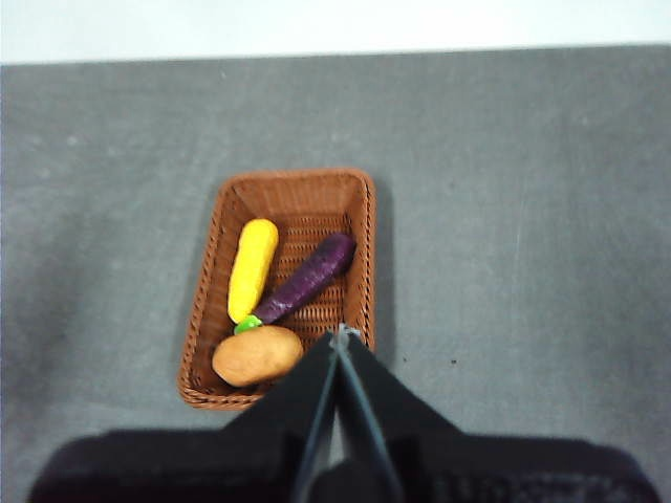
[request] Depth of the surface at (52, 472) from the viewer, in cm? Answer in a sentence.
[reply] The surface at (52, 472) lies at roughly 5.2 centimeters from the camera.
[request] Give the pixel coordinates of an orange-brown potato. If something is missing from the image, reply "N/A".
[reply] (258, 356)
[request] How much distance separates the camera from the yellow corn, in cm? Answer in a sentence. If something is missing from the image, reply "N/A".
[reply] The photo places the yellow corn at a depth of 53.0 centimeters.
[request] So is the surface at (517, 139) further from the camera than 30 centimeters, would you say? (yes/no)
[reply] yes
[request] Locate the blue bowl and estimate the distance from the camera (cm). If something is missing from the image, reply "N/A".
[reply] N/A
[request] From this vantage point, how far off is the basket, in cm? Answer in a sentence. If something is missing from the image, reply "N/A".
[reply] The basket is at a depth of 56.9 centimeters.
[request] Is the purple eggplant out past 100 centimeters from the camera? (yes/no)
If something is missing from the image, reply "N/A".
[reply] no
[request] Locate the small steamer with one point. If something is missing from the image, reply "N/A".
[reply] N/A
